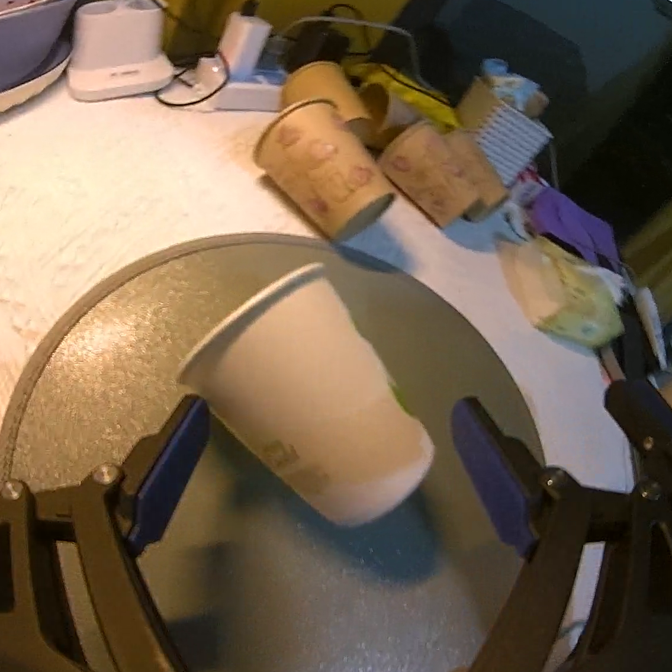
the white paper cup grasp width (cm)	5.5
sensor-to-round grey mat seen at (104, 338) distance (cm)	14.3
